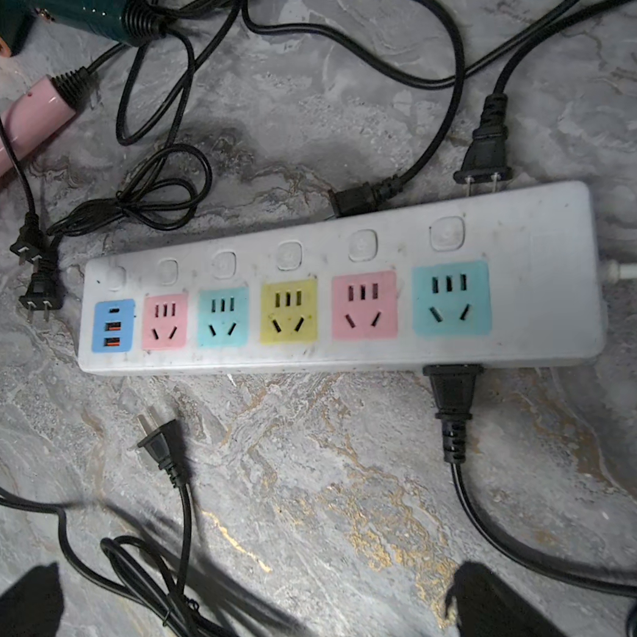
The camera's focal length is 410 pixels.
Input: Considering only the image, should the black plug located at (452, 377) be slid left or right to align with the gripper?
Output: Left
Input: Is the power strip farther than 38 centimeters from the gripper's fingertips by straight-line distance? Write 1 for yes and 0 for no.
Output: 0
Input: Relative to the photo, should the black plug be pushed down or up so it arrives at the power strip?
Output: Up
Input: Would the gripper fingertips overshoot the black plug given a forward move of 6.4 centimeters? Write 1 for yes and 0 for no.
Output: 0
